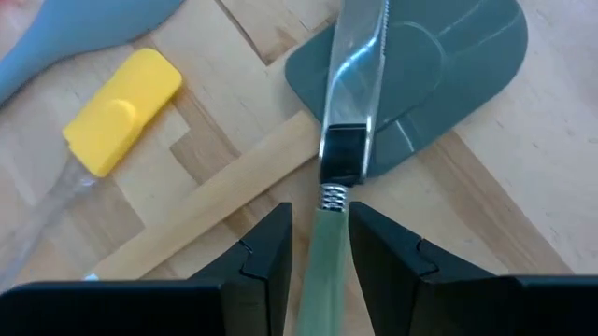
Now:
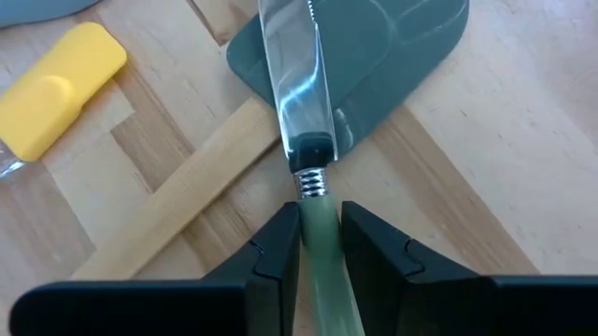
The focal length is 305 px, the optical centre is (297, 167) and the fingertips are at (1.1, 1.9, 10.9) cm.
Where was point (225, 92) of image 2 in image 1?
[275, 109]
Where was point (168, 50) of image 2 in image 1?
[217, 71]
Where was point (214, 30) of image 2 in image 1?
[260, 51]
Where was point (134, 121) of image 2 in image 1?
[190, 138]
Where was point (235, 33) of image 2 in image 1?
[287, 52]
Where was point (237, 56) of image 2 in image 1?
[294, 74]
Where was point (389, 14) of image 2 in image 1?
[445, 50]
